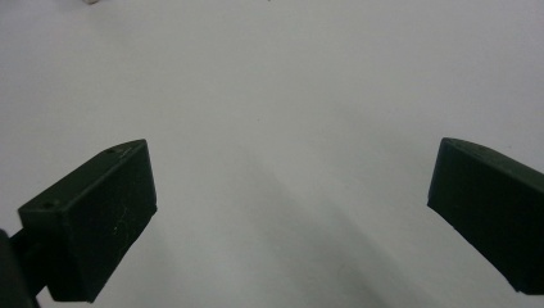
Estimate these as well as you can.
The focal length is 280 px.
Tell me the distance from the camera to the surface at [486, 140]. 0.159 metres
How far from the camera would you say the surface at [453, 114] is? 0.172 metres
how far away is the bare white tabletop near [289, 96] from the camera in this shot 0.194 metres
Could you estimate how much farther the surface at [426, 90] is from the camera than the surface at [456, 141]? 0.102 metres
Which object lies further away from the lens, the surface at [518, 207] or the surface at [417, 137]? the surface at [417, 137]
the depth at the surface at [486, 173]? 0.071 metres
